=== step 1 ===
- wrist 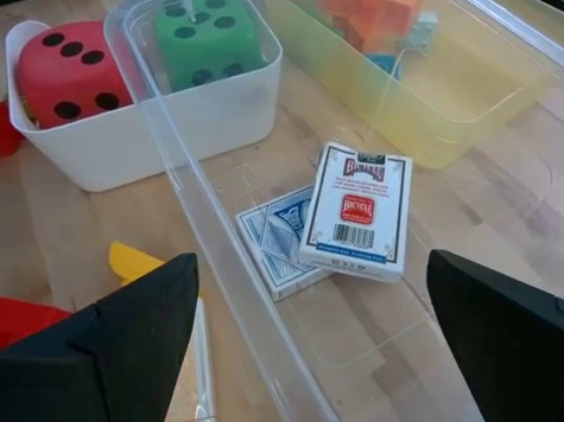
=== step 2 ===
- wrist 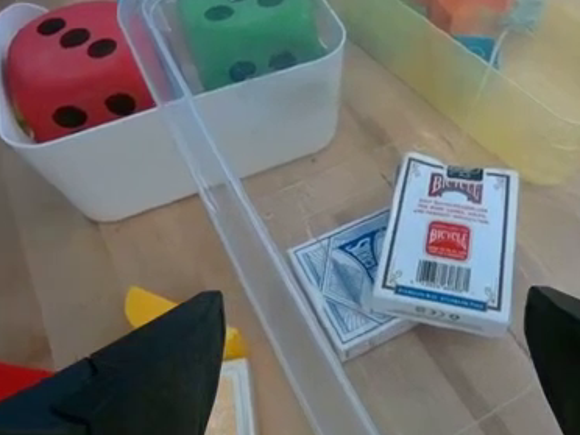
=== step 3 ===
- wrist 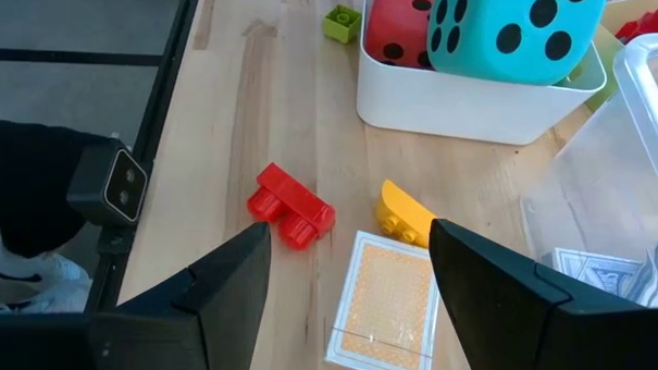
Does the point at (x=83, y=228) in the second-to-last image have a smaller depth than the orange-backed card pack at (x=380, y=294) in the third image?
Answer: No
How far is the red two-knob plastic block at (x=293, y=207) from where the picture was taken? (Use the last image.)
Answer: 256 mm
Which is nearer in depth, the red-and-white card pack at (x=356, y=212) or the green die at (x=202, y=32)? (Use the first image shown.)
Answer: The red-and-white card pack
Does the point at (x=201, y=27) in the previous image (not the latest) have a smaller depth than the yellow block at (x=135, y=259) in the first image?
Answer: No
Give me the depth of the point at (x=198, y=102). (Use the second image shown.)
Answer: 278 mm
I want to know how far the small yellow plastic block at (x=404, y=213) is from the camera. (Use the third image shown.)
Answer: 261 mm
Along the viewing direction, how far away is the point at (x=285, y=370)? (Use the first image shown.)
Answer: 243 mm
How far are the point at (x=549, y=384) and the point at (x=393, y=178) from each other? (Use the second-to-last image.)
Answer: 246 mm
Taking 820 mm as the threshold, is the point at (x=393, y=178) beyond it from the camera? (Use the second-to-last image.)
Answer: No
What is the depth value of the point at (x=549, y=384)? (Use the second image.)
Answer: 93 mm
